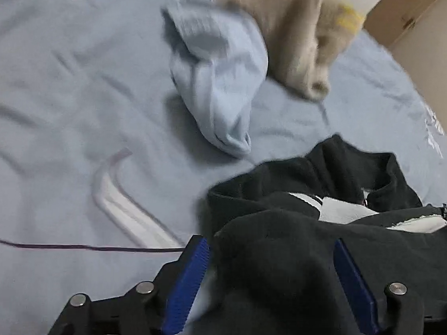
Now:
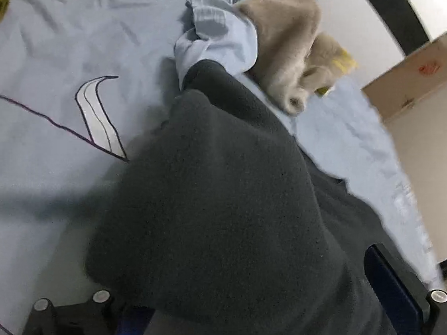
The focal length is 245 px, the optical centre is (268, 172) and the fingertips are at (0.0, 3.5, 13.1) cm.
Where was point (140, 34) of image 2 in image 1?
[128, 80]
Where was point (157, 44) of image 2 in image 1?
[152, 83]
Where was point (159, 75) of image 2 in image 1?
[170, 121]
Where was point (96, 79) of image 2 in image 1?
[105, 166]
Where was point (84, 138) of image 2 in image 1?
[133, 248]
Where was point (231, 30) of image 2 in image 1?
[230, 39]
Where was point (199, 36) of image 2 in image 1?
[196, 56]
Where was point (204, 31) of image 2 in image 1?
[198, 45]
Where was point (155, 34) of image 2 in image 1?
[145, 71]
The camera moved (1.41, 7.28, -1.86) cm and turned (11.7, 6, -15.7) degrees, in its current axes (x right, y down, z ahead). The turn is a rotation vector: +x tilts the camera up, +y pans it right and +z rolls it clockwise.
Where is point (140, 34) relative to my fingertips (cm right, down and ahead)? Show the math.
Match in image 1: (128, 80)
Lens distortion: too large to triangulate
Depth by eye ≈ 21.9 cm
Right of the camera ≈ -14.6 cm
Down from the camera ≈ -15.8 cm
From the fingertips = (right, down, depth) - fingertips = (-14.6, -15.8, 21.9) - (0.0, 3.5, 13.1) = (-14.6, -19.3, 8.8) cm
Would closing now pinch that exact spot? no
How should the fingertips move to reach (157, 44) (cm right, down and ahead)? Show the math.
Match in image 1: (152, 83)
Lens distortion: too large to triangulate
Depth by eye ≈ 23.4 cm
Right of the camera ≈ -12.8 cm
Down from the camera ≈ -14.8 cm
From the fingertips = (right, down, depth) - fingertips = (-12.8, -14.8, 23.4) - (0.0, 3.5, 13.1) = (-12.8, -18.3, 10.3) cm
Would closing now pinch that exact spot? no
